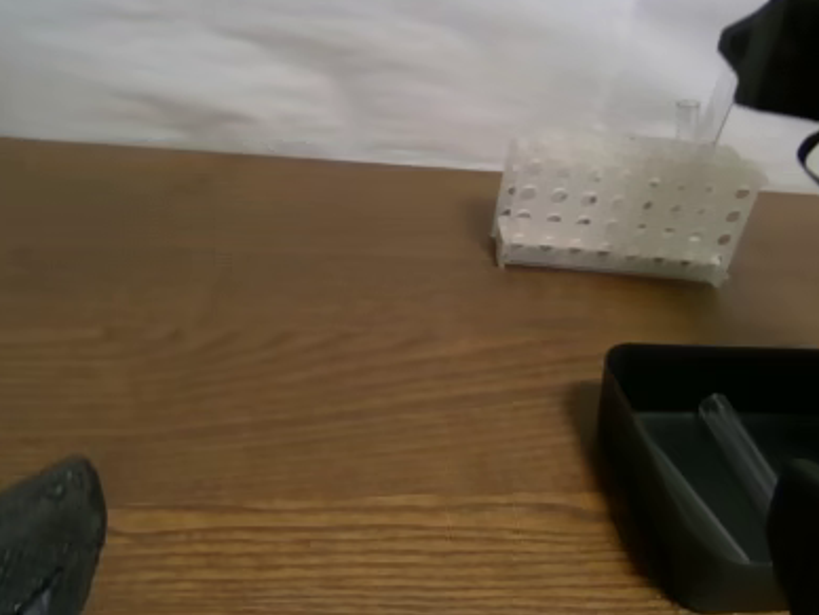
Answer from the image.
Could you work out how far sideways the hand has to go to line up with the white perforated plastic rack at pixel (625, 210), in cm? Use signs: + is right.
11.5
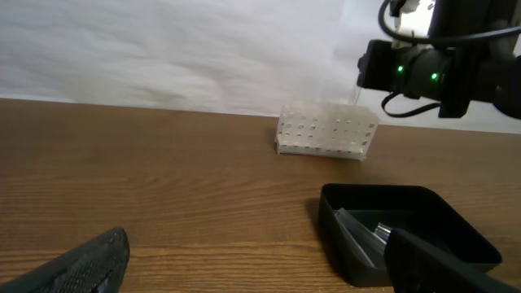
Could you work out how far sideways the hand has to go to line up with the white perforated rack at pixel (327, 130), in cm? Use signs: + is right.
11.0
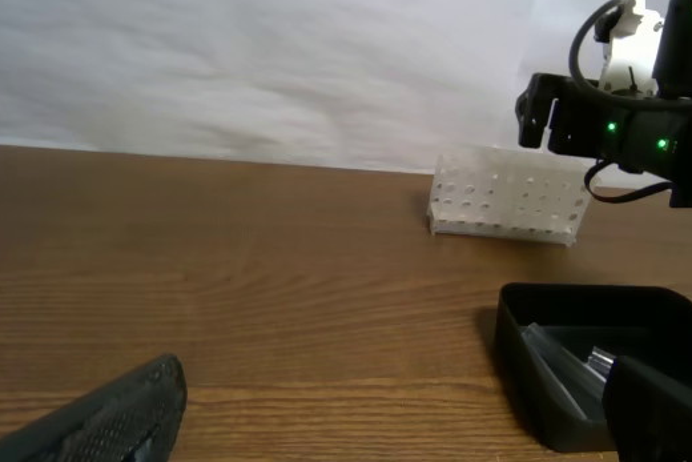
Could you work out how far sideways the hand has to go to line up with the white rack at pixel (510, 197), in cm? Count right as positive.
11.0
